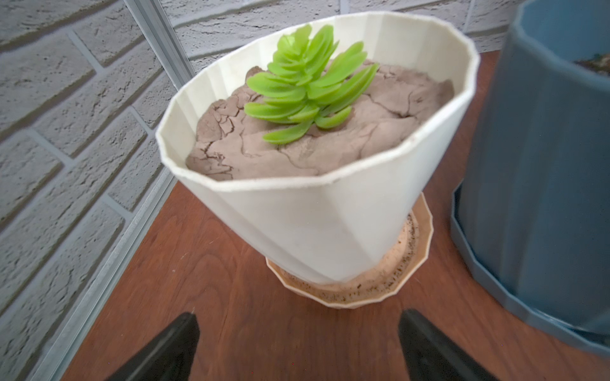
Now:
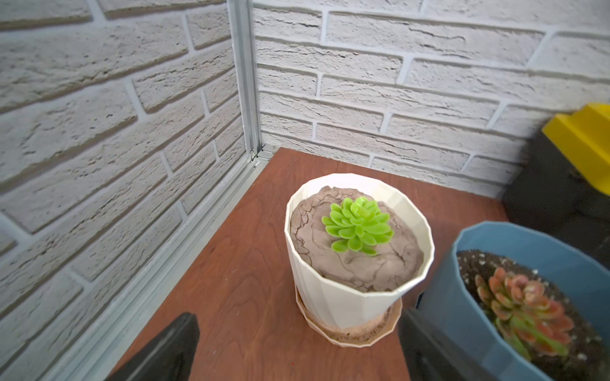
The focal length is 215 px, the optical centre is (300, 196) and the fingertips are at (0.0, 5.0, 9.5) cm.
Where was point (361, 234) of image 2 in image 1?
[314, 94]
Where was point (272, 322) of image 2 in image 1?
[243, 307]
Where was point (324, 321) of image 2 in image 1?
[310, 279]
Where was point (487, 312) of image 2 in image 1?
out of view
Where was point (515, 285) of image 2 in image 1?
out of view
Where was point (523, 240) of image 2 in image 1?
out of view
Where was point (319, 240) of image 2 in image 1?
[253, 148]
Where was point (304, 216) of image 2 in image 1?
[225, 123]
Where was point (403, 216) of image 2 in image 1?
[393, 55]
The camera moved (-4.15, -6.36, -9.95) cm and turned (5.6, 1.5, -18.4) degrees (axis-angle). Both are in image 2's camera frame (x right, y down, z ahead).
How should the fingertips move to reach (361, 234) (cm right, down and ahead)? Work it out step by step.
In image 1: (314, 94)
Lens distortion: small
Corrected for the turn = (314, 94) rotated by (-5.6, -1.5, 18.4) degrees = (335, 127)
Disparity in y = 127 - 234 = -107 px
Pixels from centre = 127 - 196 = -69 px
Depth = (focal length · move down - pixels from centre · move ahead) / disparity = (215 · (-6.36) - (-69) · (-9.95)) / (-107) = (-1367.4 - 686.55) / (-107) = -2053.95 / (-107) = 19.2 cm
Right of the camera ≈ 5.5 cm
Down from the camera ≈ 3.2 cm
Offset = (right, down, depth) - fingertips = (5.5, 3.2, 19.2) - (0.0, 5.0, 9.5) = (5.5, -1.8, 9.7) cm
If I closed now, would that point be between the fingertips? no
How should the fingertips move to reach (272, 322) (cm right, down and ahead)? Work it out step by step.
In image 1: (243, 307)
Lens distortion: small
Corrected for the turn = (243, 307) rotated by (-5.6, -1.5, 18.4) degrees = (196, 309)
Disparity in x = 196 - 272 = -76 px
Pixels from centre = 196 - 300 = -104 px
Depth = (focal length · move right - pixels from centre · move ahead) / disparity = (215 · (-4.15) - (-104) · (-9.95)) / (-76) = (-892.25 - 1034.8) / (-76) = -1927.05 / (-76) = 25.4 cm
Right of the camera ≈ -3.3 cm
Down from the camera ≈ 14.0 cm
Offset = (right, down, depth) - fingertips = (-3.3, 14.0, 25.4) - (0.0, 5.0, 9.5) = (-3.3, 9.0, 15.9) cm
If I closed now, would that point be between the fingertips? no
